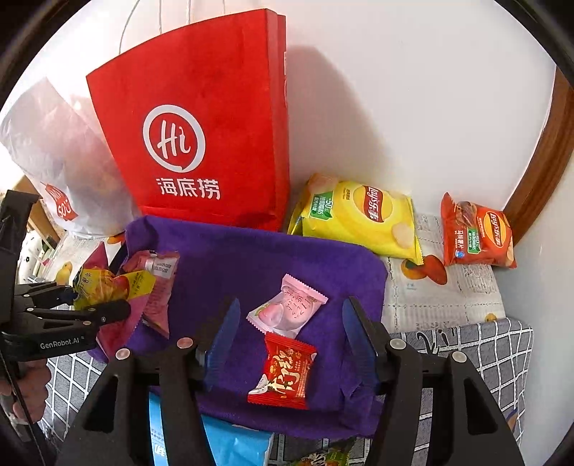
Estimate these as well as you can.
### Distance, the small red foil candy @ (x=285, y=373) to the purple towel @ (x=258, y=258)?
About 0.142 metres.

### Distance, pixel (x=116, y=182) to pixel (x=355, y=414)?
About 0.423 metres.

### Distance, pixel (x=170, y=127) to pixel (x=437, y=148)?
About 0.352 metres.

### Distance, pixel (x=375, y=106) to pixel (x=153, y=309)?
About 0.362 metres.

### How far does the camera sit from the purple towel @ (x=258, y=258)?
About 0.270 metres.

### How much distance separates the camera from the small red foil candy @ (x=285, y=373)?
About 0.171 metres.

